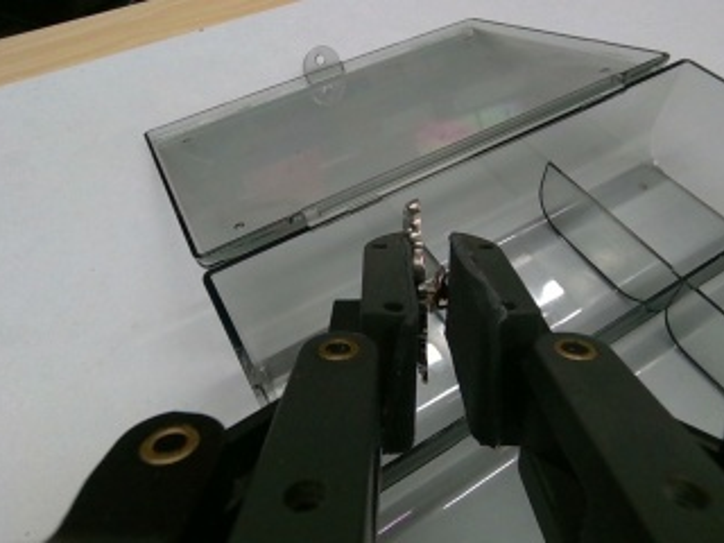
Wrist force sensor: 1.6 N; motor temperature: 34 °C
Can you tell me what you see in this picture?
My black gripper is holding a small shiny metallic item over an open, see-through plastic container with dividers on a white surface.
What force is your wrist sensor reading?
1.6 N
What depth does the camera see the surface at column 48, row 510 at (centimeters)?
Roughly 14.2 cm
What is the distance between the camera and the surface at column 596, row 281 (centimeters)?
Roughly 16.8 cm
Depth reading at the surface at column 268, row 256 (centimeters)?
Roughly 13.8 cm
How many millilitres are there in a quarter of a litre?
There are 250 millilitres in a quarter of a litre.
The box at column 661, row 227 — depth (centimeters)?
Roughly 18.1 cm
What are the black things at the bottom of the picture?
They are the fingers of my gripper.
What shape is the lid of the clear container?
Flat and rectangular
